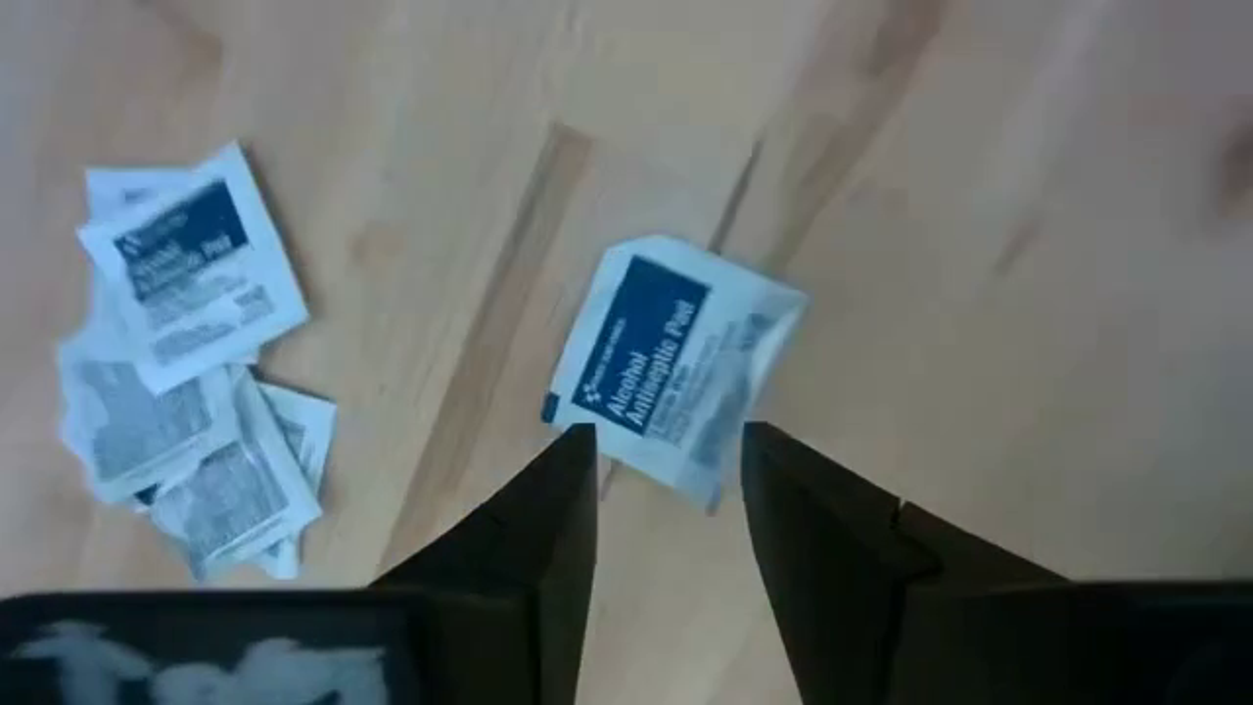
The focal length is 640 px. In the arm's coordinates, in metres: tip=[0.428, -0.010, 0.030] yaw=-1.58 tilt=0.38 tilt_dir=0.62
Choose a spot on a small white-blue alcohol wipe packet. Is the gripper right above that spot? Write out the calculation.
Small white-blue alcohol wipe packet: pixel (686, 324)
Where the gripper would land: (703, 429)
Offset right in the picture ≈ -0.004 m
Offset up in the picture ≈ 0.023 m
Picture right, in the arm's axes = (cos(yaw), sin(yaw)) = (cos(-1.58), sin(-1.58)) = (-0.009, -1.000)
Picture up, in the arm's axes = (-sin(yaw), cos(yaw)) = (1.000, -0.009)
Move = offset right × picture right + offset up × picture up = -0.004 × (-0.009, -1.000) + 0.023 × (1.000, -0.009) = (0.023, 0.004) m
Target = tip + move = (0.428, -0.010) + (0.023, 0.004) = (0.451, -0.006) m
Length of the move = √(0.023² + 0.004²) = 0.023 m
Lined up (within 0.02 m)? 0.023 ≥ 0.02, so no
